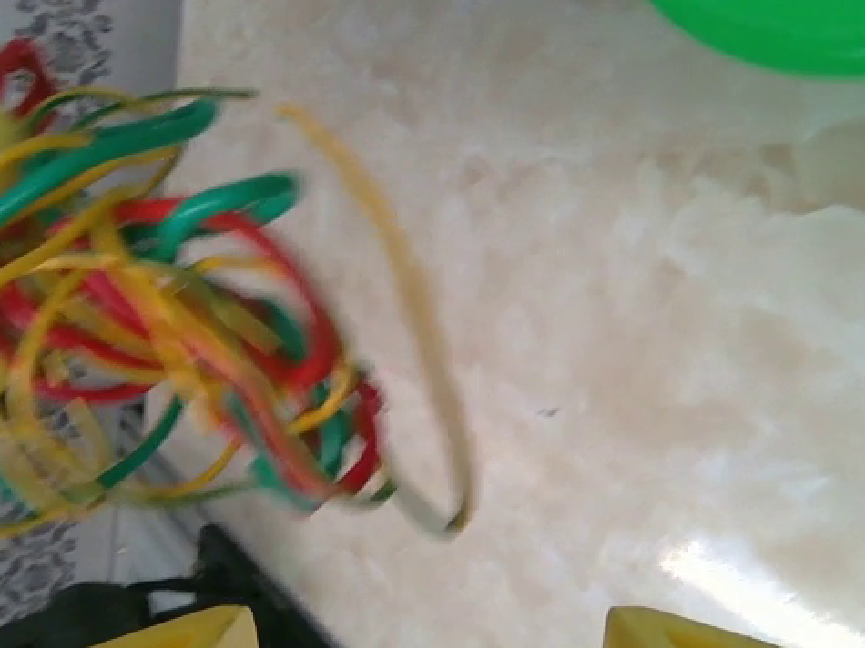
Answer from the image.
Looking at the image, is the green basket at <827, 0> situated on the gripper's left or right?
I'd say right.
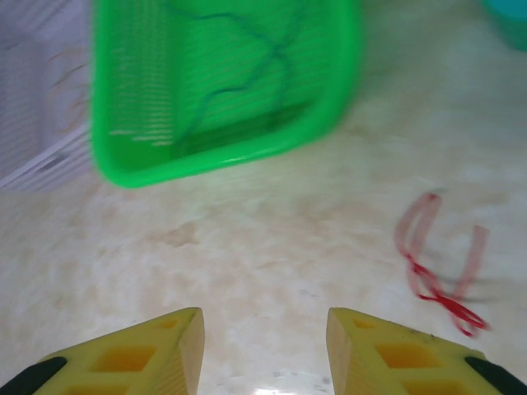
Looking at the image, is the streaked green basket at <222, 82> situated on the gripper's left or right?
I'd say left.
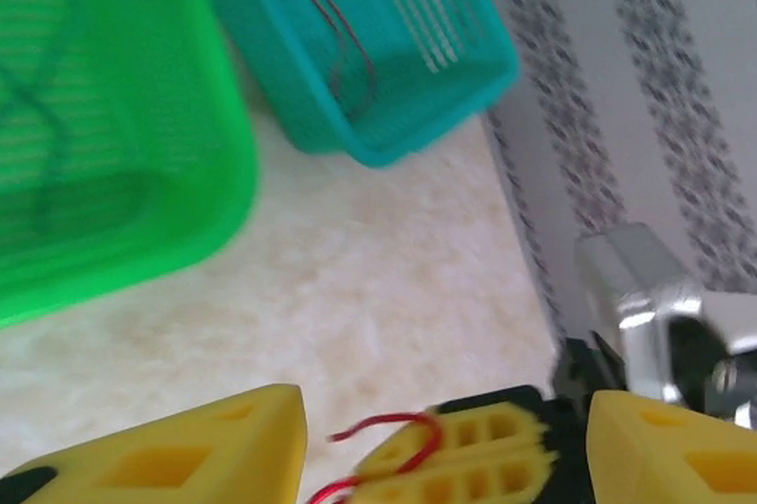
Looking at the image, is the teal basket at <412, 138> situated on the gripper's left or right?
I'd say left.
